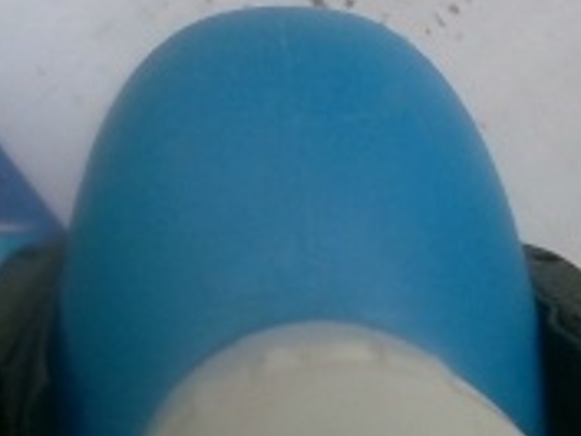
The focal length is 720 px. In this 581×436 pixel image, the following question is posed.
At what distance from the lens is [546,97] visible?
43.6 centimetres

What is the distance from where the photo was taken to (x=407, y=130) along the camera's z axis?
0.089 m

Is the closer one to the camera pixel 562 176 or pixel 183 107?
pixel 183 107

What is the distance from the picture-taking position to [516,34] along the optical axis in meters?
0.433

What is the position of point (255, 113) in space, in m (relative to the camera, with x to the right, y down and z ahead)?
(-0.004, -0.012, 0.086)

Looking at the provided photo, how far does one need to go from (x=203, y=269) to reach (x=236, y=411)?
0.070ft

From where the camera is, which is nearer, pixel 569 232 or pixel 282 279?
pixel 282 279

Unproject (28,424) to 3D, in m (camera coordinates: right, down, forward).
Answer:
(-0.029, 0.023, 0.076)

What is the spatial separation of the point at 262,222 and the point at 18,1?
1.274 ft

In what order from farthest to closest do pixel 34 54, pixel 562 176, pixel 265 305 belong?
pixel 562 176 → pixel 34 54 → pixel 265 305

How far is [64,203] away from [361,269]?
1.211 feet

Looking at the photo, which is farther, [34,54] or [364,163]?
[34,54]

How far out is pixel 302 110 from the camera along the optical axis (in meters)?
0.086

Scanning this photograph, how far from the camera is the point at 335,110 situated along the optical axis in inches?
3.43

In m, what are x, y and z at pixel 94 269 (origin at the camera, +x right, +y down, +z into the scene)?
(-0.023, 0.006, 0.083)

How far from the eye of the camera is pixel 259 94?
0.087 meters

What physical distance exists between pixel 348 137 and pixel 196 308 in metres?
0.027

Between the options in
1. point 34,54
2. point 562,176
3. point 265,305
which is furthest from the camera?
point 562,176

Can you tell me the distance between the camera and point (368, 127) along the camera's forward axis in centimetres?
8.7

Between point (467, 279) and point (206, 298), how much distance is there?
0.100 feet

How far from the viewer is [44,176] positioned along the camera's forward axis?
415 millimetres

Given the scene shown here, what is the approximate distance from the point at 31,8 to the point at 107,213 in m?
0.370

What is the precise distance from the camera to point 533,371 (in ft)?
0.293
